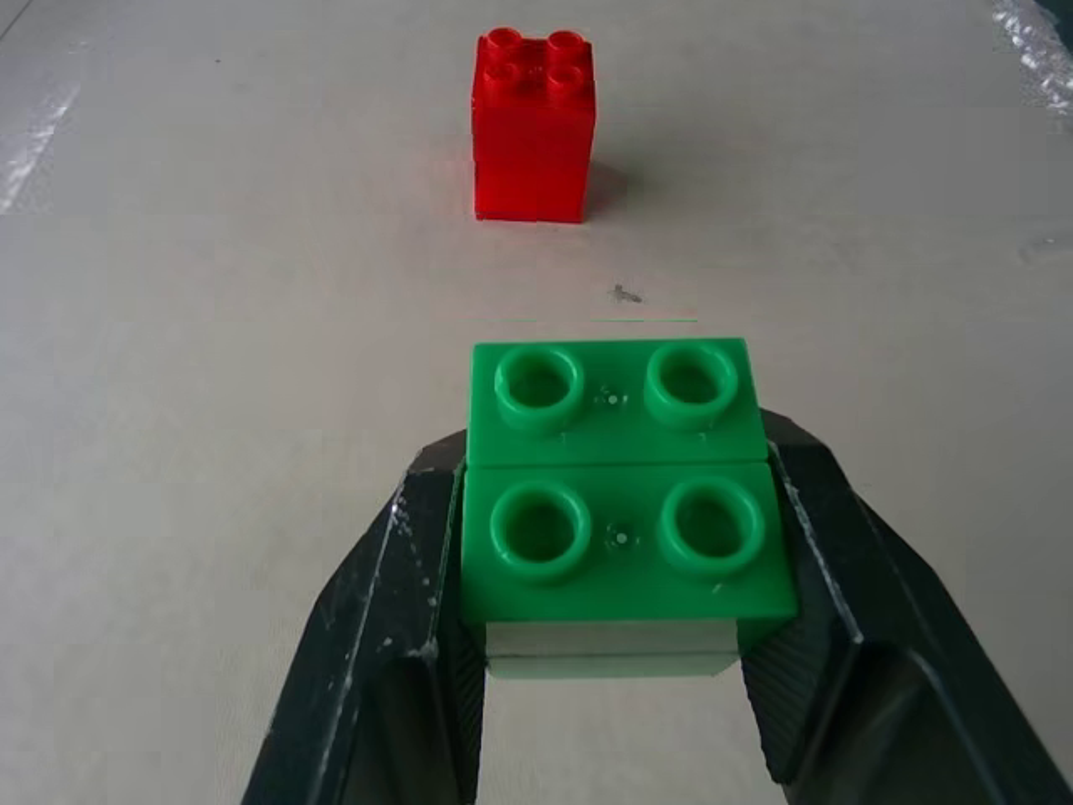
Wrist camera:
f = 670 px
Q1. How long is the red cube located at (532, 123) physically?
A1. Estimated 4.0 centimetres.

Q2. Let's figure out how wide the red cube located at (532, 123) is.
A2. Just about 2.7 centimetres.

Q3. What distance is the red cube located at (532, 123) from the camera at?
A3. Somewhere near 14.5 centimetres.

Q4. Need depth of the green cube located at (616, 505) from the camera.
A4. Close to 6.2 centimetres.

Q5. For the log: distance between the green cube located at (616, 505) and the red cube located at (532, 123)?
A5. Roughly 11.0 centimetres in a straight line.

